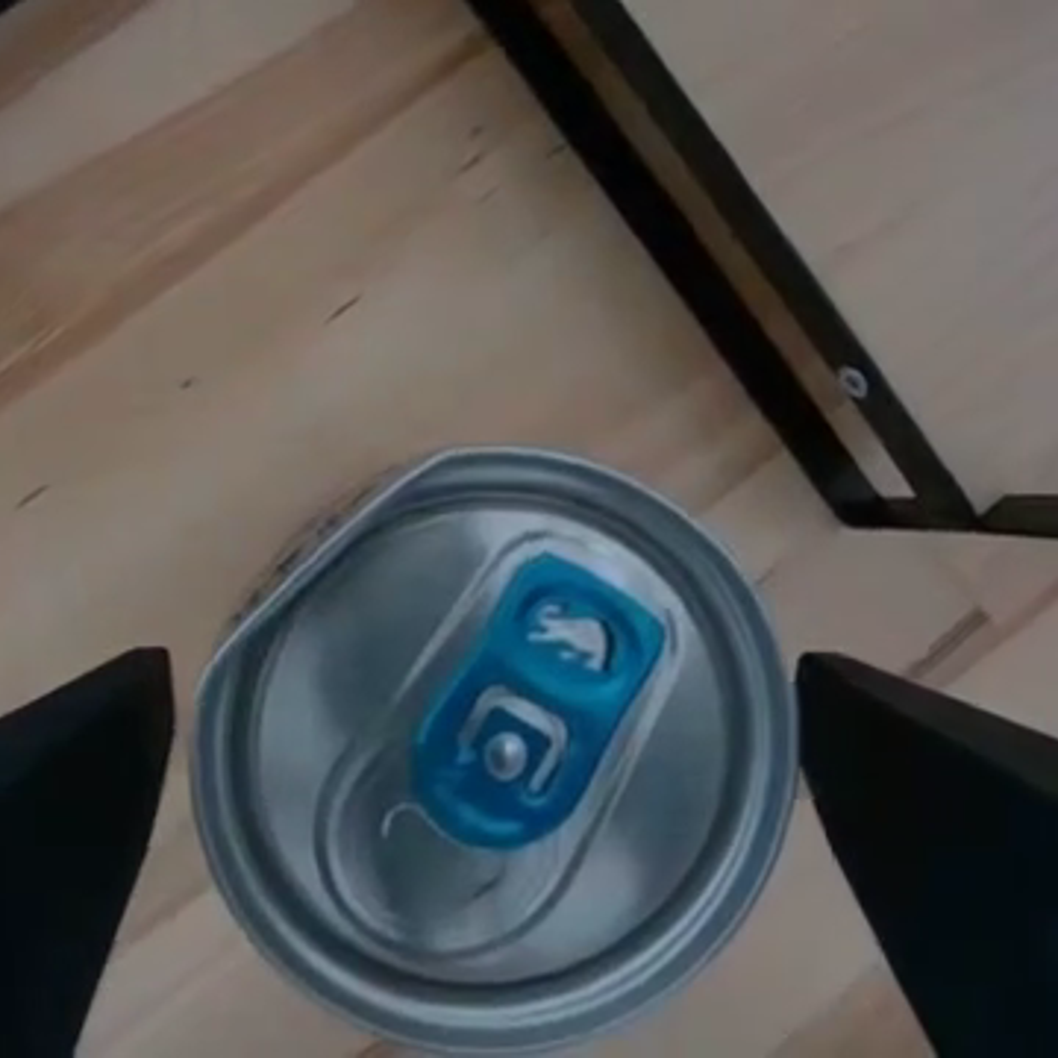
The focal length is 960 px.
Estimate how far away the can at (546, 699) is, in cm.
8.3
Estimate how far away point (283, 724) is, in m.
0.081
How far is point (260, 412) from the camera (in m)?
0.207
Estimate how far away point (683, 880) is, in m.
0.085
